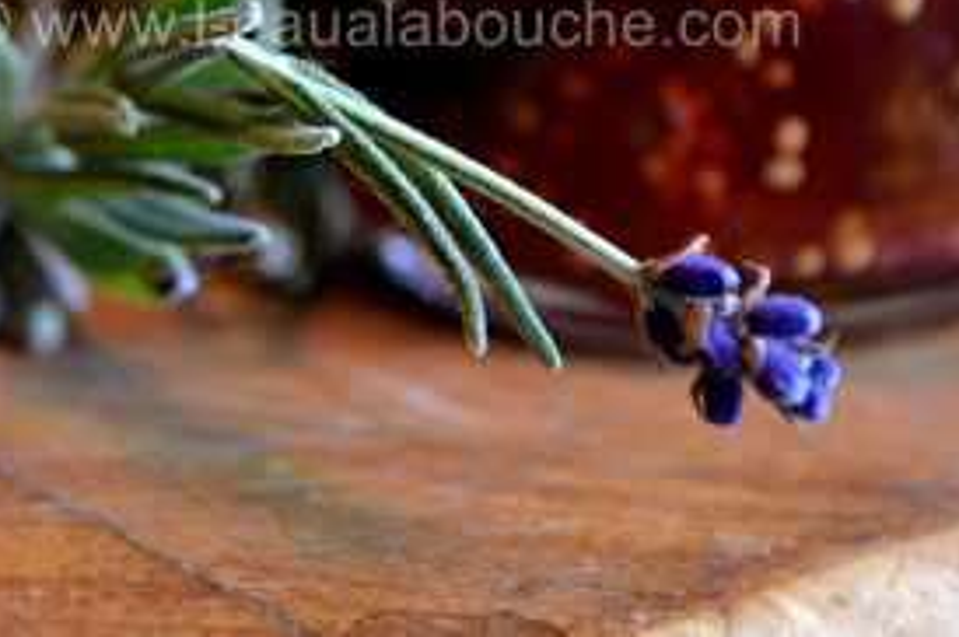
Q1. Depth to the purple lavender flower at (740,337), please.
A1. 0.302 m.

Q2. Ranking point (957,376) and the narrow green leaf at (397,201) by distance from the camera, which comes out farther?
A2. It's point (957,376).

Q3. How far from the camera would you say the lavender sprig at (201,124) is?
A3. It's about 0.334 m away.

Q4. Checking: how far is point (131,106) from my camera right now?
A4. Looks like 0.331 m.

Q5. Quick check: how far is the purple lavender flower at (740,337) from the lavender sprig at (201,124)?
A5. Roughly 0.053 m in a straight line.

Q6. Give the depth of point (54,134) relative to the camera.
A6. It's about 0.347 m away.

Q7. How far is point (57,131) from me, looking through this camera?
A7. Its depth is about 0.347 m.

